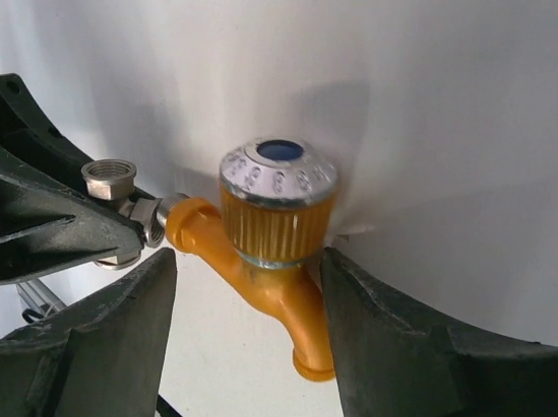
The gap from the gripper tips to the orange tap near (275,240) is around 2.8 cm.
